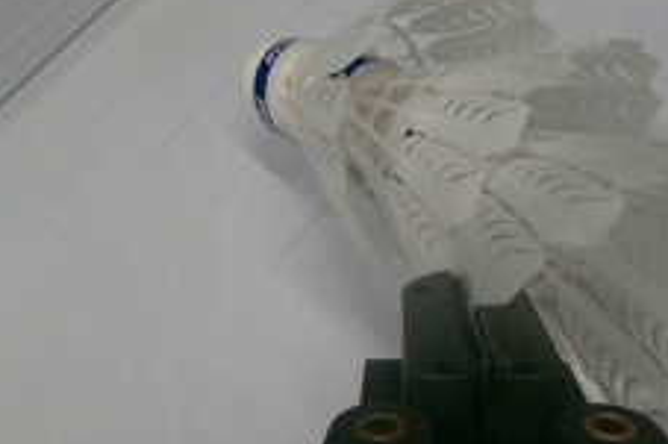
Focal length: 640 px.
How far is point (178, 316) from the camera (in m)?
0.167
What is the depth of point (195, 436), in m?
0.153
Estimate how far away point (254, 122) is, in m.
0.189
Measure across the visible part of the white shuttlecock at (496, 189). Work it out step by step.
Actual size ≈ 4.7 cm
Opposite edges: (448, 268), (586, 46)
Apparent size = √((586 − 448)² + (268 − 46)²) = 261 px
